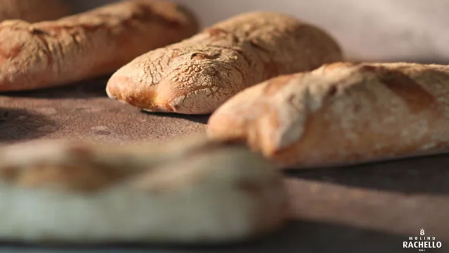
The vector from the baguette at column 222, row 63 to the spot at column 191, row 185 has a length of 298 millimeters.
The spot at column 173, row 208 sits 544 millimeters from the camera.
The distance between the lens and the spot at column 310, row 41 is 946 millimeters.
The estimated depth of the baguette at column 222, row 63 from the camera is 830 millimeters.
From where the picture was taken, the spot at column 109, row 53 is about 960 millimeters away.
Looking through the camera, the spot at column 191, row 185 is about 548 millimeters away.
